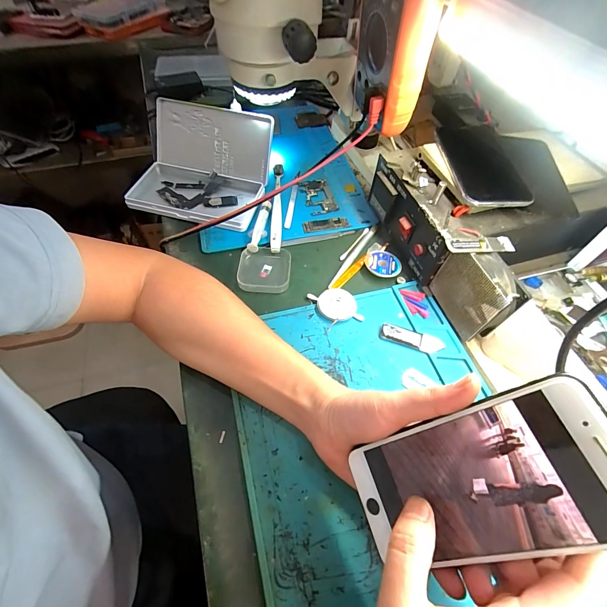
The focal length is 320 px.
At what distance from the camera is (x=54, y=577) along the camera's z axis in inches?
10.74

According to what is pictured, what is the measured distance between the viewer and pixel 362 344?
347 mm

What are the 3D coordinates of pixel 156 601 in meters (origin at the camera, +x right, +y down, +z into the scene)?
(-0.187, 0.379, 0.406)

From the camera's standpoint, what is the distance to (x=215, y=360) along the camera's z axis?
0.956 feet

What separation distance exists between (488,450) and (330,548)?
0.495 feet

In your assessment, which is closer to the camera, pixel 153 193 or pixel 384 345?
pixel 384 345

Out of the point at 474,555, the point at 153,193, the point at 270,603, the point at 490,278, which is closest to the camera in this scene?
the point at 474,555

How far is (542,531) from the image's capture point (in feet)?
0.535

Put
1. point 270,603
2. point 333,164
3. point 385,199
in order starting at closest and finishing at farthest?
point 270,603 → point 385,199 → point 333,164

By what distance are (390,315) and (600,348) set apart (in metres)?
0.230

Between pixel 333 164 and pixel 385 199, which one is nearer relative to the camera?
pixel 385 199

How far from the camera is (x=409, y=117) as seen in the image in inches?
12.67

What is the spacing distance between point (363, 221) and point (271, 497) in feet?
1.166

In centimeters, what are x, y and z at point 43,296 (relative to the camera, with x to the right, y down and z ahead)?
(-19.3, -0.5, 23.7)

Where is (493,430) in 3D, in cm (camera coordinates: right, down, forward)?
(11.0, 7.3, 18.4)

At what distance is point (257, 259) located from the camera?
1.357 ft

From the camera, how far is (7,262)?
8.58 inches

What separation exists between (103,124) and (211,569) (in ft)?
3.620

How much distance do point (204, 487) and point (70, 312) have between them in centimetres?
18.3

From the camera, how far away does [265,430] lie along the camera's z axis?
0.967ft

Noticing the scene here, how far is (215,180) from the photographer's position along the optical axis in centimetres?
48.4

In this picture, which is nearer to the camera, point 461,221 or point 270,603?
point 270,603

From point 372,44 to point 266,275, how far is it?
0.261m
